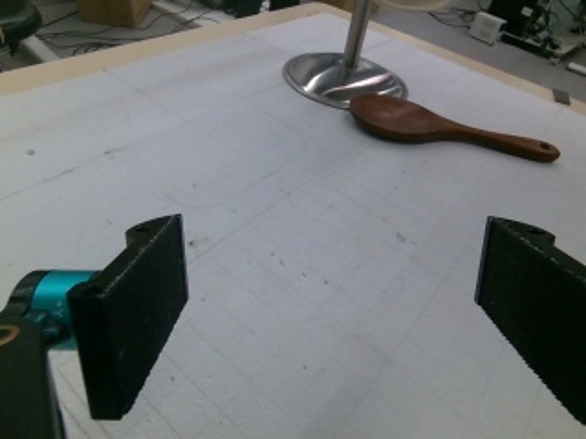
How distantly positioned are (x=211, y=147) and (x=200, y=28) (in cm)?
27.4

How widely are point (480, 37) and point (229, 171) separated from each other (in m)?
3.09

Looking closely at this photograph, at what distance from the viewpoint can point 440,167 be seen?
0.36 m

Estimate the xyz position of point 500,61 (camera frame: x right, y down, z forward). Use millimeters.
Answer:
(1366, -1043, 2598)

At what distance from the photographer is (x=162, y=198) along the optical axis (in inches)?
11.16

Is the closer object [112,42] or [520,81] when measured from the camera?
[520,81]

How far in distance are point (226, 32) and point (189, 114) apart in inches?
8.77

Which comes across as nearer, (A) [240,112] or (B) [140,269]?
(B) [140,269]

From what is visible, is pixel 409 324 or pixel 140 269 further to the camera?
pixel 409 324

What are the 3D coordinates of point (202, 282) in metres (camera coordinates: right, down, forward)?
(-0.054, 0.038, 0.236)

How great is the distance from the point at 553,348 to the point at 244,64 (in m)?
0.45

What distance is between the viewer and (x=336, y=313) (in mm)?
234

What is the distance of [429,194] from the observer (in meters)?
0.33

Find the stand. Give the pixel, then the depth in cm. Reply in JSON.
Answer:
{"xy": [345, 77], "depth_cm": 45.0}

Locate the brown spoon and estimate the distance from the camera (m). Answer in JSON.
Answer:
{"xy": [444, 128], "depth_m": 0.390}

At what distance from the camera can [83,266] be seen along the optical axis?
233mm

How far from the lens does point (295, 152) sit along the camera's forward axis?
347mm

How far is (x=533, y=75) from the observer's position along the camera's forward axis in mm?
2485

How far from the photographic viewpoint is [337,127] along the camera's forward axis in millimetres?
390
